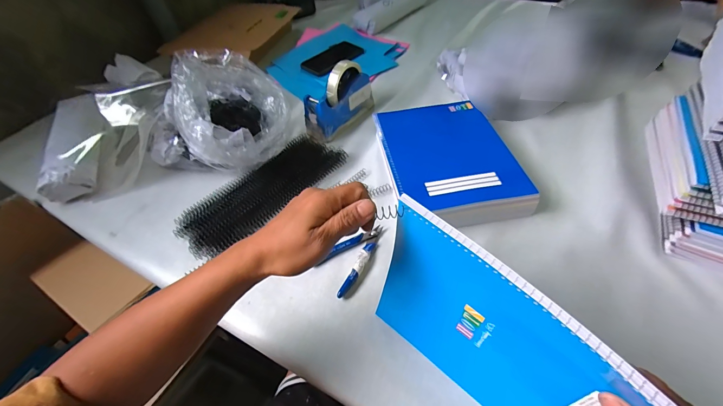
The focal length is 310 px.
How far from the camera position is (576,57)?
0.730 metres

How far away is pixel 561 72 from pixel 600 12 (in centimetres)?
13.2

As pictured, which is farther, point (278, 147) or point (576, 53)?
point (576, 53)

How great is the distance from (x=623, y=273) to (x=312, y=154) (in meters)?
0.546

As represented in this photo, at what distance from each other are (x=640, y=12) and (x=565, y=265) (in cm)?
60.3

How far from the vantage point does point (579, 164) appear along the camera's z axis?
54.1 cm

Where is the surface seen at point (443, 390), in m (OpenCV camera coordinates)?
(0.091, 0.207, 0.339)

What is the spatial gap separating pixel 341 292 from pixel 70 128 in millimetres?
659

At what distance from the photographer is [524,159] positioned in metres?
0.570

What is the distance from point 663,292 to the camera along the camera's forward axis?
1.292 feet

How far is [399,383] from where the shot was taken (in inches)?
13.57

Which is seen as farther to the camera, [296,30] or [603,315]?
[296,30]

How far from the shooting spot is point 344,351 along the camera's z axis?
369 millimetres

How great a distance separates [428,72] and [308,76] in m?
0.301

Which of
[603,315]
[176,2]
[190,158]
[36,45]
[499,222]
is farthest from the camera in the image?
[176,2]

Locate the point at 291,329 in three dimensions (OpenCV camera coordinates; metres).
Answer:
(-0.089, 0.161, 0.389)

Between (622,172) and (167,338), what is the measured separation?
0.668 meters

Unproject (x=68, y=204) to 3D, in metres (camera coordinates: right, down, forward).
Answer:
(-0.522, 0.003, 0.546)

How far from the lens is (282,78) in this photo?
0.756 meters

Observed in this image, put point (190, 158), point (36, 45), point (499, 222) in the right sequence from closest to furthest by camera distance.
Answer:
point (499, 222)
point (190, 158)
point (36, 45)

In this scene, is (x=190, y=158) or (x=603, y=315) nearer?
(x=603, y=315)

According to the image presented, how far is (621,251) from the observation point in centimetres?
42.4

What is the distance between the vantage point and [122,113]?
0.700m
